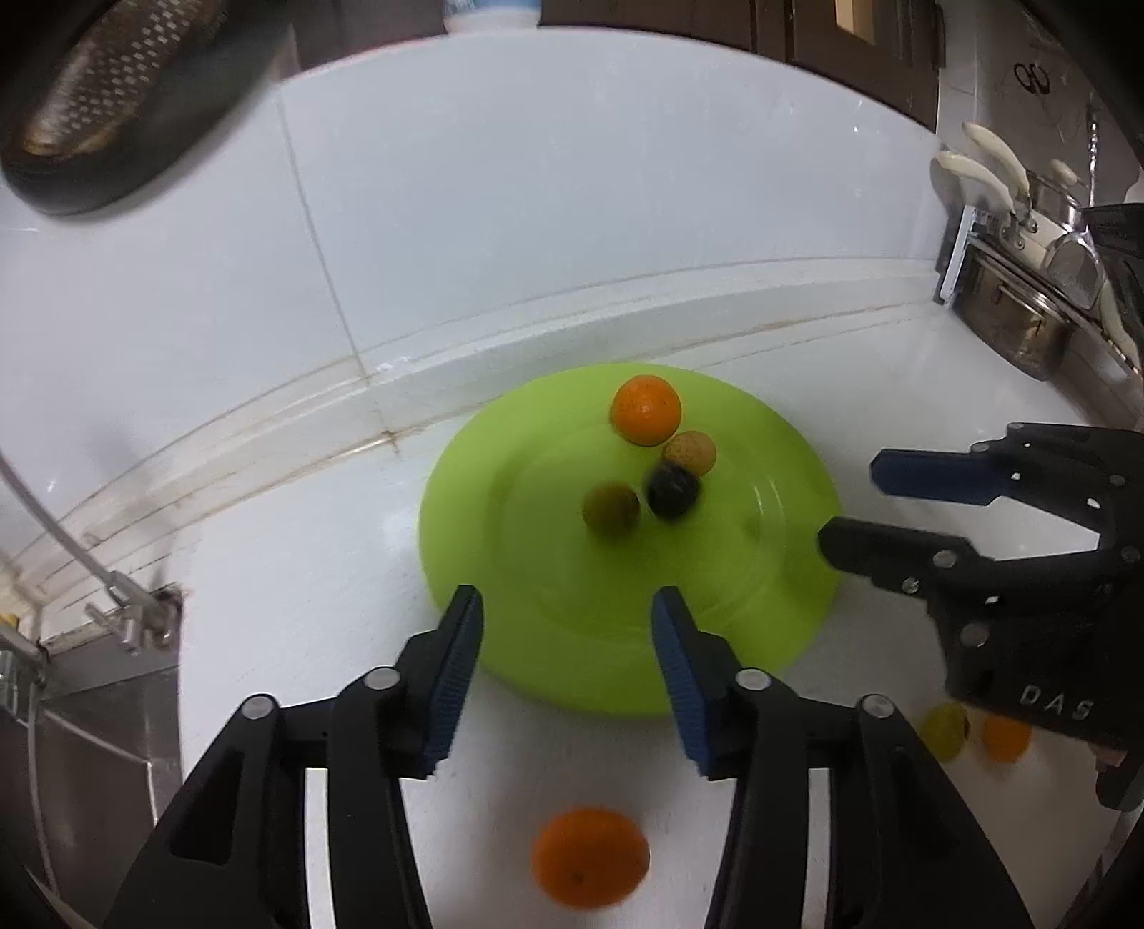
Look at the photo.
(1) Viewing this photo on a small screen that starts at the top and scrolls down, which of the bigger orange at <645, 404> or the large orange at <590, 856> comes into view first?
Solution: the bigger orange
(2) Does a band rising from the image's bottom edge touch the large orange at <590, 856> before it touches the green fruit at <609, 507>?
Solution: yes
